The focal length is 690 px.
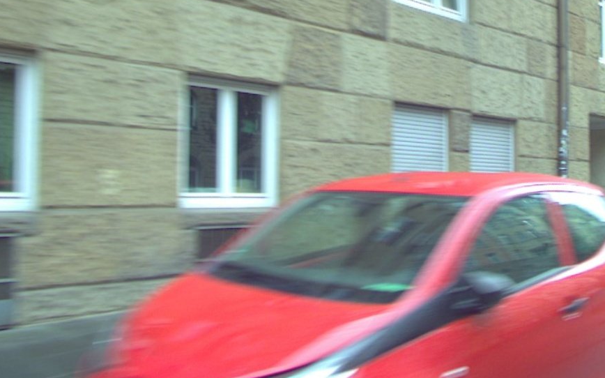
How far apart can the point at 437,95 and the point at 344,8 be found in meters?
2.18

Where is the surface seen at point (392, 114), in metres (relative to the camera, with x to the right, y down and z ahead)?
(1.22, -0.98, 9.44)

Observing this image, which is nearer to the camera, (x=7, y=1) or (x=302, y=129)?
(x=7, y=1)

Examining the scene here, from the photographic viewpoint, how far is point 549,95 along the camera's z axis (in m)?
12.5

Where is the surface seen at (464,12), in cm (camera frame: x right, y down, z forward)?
(255, -268, 1091)

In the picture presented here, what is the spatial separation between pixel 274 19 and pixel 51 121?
2.97m

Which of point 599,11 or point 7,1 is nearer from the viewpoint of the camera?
point 7,1

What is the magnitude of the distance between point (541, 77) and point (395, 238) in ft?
29.1

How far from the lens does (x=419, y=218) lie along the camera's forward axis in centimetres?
426

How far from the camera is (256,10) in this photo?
779 centimetres

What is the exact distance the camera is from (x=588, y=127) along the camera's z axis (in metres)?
15.9

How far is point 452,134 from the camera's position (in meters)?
10.5

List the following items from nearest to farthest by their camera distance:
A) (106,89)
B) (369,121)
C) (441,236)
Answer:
1. (441,236)
2. (106,89)
3. (369,121)

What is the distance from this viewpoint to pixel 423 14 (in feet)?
32.4

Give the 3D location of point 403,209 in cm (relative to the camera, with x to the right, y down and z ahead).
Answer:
(60, 12, 416)

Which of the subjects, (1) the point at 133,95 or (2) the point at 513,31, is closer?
(1) the point at 133,95

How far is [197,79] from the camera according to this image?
749 centimetres

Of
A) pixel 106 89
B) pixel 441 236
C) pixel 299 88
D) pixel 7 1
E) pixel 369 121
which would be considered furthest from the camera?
pixel 369 121

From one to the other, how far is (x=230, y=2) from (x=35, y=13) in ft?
7.38

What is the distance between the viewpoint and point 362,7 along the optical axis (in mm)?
9069

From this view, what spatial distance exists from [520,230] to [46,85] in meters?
4.35

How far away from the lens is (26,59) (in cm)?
620

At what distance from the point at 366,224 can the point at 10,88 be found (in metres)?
3.94
